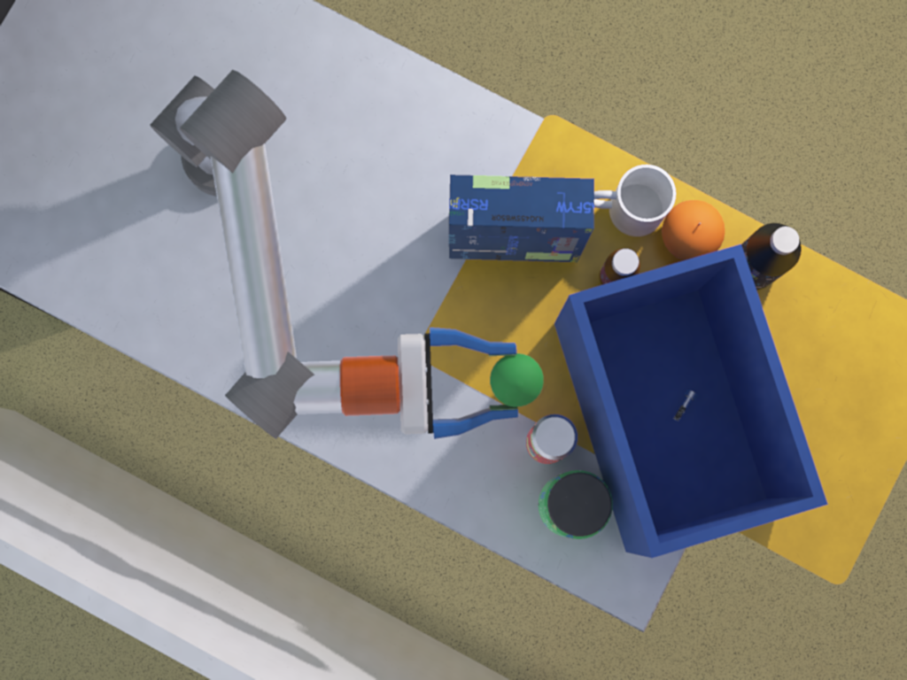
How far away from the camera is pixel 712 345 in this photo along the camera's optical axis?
167.4 centimetres

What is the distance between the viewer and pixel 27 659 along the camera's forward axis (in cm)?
249.9

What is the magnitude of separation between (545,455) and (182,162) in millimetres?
594

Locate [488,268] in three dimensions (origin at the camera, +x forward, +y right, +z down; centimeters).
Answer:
(169.0, 4.5, -9.1)

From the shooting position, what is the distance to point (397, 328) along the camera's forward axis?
168.1 cm

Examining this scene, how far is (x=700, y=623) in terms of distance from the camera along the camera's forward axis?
2508 mm

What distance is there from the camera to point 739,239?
1.70 m

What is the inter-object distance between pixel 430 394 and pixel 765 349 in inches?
14.82

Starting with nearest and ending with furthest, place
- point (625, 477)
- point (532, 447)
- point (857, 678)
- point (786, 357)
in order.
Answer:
point (625, 477)
point (532, 447)
point (786, 357)
point (857, 678)

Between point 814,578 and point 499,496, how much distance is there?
3.613 ft

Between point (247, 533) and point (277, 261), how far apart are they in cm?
129.4

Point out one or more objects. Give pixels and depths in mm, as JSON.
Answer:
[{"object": "ball", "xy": [516, 380], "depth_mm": 1367}, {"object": "box", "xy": [520, 218], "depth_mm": 1493}]

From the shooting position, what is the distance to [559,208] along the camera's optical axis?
1.50 meters

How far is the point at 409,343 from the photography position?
1.37 metres

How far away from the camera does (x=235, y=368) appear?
5.492 ft

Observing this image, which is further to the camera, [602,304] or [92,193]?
[92,193]

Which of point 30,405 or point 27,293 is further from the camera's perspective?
point 30,405

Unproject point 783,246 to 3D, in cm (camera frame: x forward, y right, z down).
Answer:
(152.3, 38.0, -10.8)
